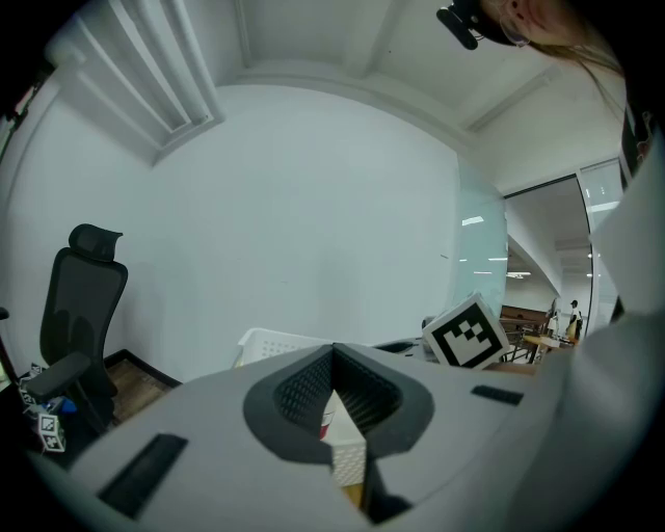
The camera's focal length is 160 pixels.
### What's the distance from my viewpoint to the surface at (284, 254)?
84.4 cm.

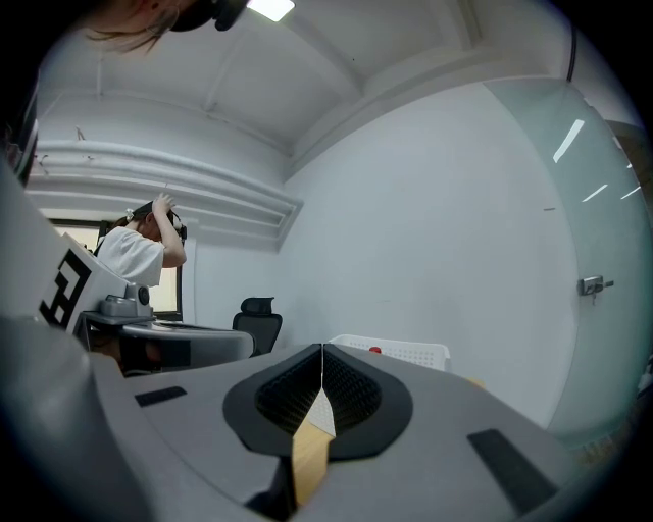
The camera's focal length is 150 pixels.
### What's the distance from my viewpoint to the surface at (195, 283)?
118.5 cm.

